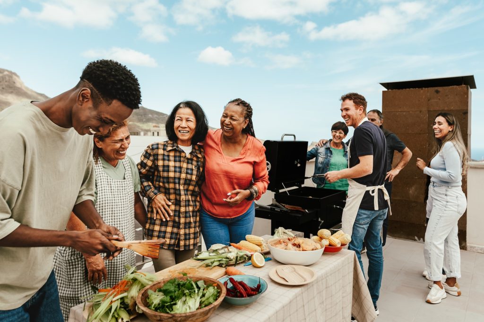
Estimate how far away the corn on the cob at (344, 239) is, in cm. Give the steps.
Opposite edges: (341, 233), (348, 243)
True span ≈ 7.8 cm
Span in the image = √((348 − 341)² + (243 − 233)²) = 12 px
Focal length ≈ 320 px
Distance from the camera = focal length × true span ÷ span in the image = 320 × 7.8 ÷ 12 = 208.0 cm
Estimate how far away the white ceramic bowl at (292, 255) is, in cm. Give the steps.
Opposite edges: (269, 248), (323, 253)
True span ≈ 28.8 cm
Span in the image = √((323 − 269)² + (253 − 248)²) = 54 px
Distance from the camera = focal length × true span ÷ span in the image = 320 × 28.8 ÷ 54 = 170.7 cm
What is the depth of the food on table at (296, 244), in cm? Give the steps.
Opposite edges: (269, 244), (323, 244)
True span ≈ 30.5 cm
Span in the image = 323 − 269 = 54 px
Distance from the camera = focal length × true span ÷ span in the image = 320 × 30.5 ÷ 54 = 180.7 cm
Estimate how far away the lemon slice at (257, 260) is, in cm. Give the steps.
Opposite edges: (257, 252), (257, 268)
True span ≈ 8.3 cm
Span in the image = 268 − 252 = 16 px
Distance from the camera = focal length × true span ÷ span in the image = 320 × 8.3 ÷ 16 = 166.0 cm
